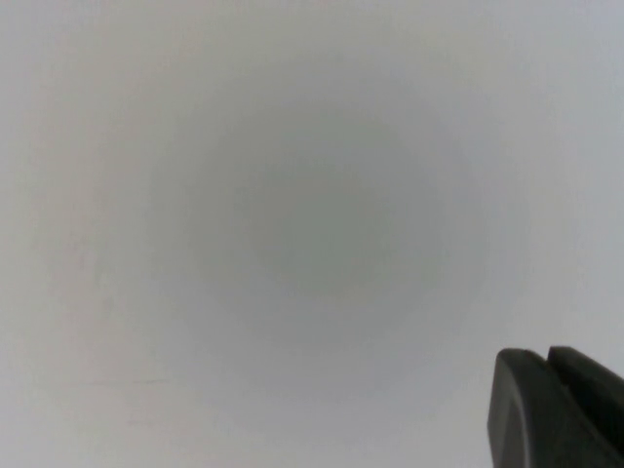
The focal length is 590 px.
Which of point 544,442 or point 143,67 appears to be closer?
point 544,442

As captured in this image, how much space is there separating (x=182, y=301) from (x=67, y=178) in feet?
0.328

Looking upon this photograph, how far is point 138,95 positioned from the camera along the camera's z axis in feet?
1.169

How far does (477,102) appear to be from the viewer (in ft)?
1.210

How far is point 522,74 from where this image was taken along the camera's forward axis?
1.212 feet

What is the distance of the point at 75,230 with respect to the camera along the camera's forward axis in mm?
359

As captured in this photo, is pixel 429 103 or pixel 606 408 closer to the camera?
pixel 606 408

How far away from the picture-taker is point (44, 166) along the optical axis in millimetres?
355

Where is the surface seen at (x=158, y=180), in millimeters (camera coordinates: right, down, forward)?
(-94, -36, 360)

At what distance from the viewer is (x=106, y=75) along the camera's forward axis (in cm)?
35.4

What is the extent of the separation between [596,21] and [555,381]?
1.129 feet

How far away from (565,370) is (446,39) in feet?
0.992

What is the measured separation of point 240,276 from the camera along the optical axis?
366 mm

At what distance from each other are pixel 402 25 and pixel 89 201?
0.217 meters

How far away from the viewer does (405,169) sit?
1.207 ft

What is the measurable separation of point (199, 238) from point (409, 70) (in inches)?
6.50

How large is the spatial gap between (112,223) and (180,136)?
6.7 centimetres

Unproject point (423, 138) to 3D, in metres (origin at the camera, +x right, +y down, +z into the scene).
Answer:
(0.068, -0.063, 0.368)

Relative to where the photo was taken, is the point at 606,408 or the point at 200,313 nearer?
the point at 606,408

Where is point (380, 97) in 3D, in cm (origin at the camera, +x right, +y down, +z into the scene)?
(4.1, -8.8, 36.5)

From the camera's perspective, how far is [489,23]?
1.204ft
